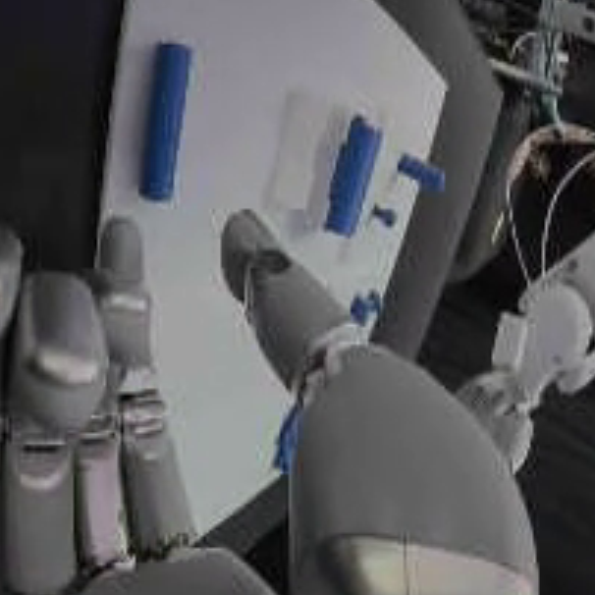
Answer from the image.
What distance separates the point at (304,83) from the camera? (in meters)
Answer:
Looks like 0.219 meters.
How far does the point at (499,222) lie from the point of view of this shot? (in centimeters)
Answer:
177.2 centimeters or so.
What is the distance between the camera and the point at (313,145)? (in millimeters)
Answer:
Close to 247 millimeters.
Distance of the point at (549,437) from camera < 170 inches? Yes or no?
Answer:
Yes
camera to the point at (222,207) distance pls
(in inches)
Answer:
It's roughly 8.0 inches from the lens.
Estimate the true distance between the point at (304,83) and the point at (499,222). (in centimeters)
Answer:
182.9 centimeters or so.
